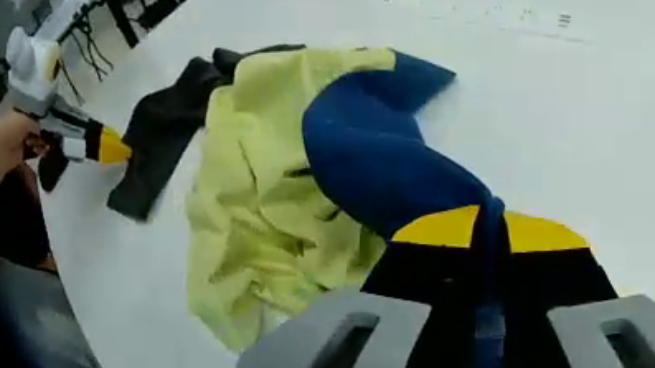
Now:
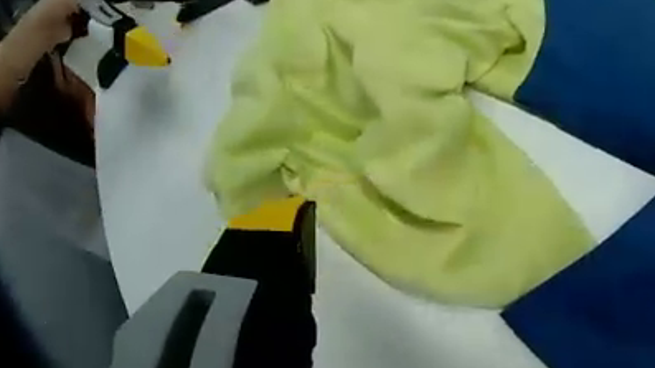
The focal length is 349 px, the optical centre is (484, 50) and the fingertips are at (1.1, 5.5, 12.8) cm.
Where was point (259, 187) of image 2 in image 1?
[241, 305]
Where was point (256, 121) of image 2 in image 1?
[222, 252]
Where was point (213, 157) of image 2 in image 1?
[194, 286]
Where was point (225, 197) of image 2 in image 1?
[221, 323]
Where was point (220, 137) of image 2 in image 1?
[195, 267]
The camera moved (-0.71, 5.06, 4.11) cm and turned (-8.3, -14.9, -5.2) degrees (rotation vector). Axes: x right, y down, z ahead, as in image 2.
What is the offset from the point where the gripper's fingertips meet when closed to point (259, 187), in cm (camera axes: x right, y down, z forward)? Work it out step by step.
In image 1: (241, 305)
Lens distortion: too large to triangulate
Estimated depth ≈ 15.1 cm
Right of the camera ≈ -12.2 cm
Down from the camera ≈ 7.4 cm
From the fingertips = (right, down, depth) − fingertips = (-12.2, 7.4, 15.1) − (1.1, 5.5, 12.8) = (-13.3, 1.9, 2.3) cm
Would the fingertips close on that exact spot? no
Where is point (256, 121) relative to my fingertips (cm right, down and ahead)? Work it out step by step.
In image 1: (222, 252)
Lens distortion: too large to triangulate
Estimated depth ≈ 15.6 cm
Right of the camera ≈ -12.2 cm
Down from the camera ≈ 3.8 cm
From the fingertips = (right, down, depth) − fingertips = (-12.2, 3.8, 15.6) − (1.1, 5.5, 12.8) = (-13.3, -1.7, 2.8) cm
Would the fingertips close on that exact spot? no
